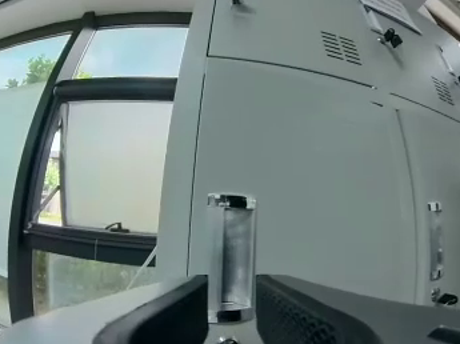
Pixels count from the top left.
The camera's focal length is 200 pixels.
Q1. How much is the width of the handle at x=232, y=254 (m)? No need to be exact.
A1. Around 0.04 m.

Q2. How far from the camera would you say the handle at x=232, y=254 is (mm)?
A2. Around 162 mm.

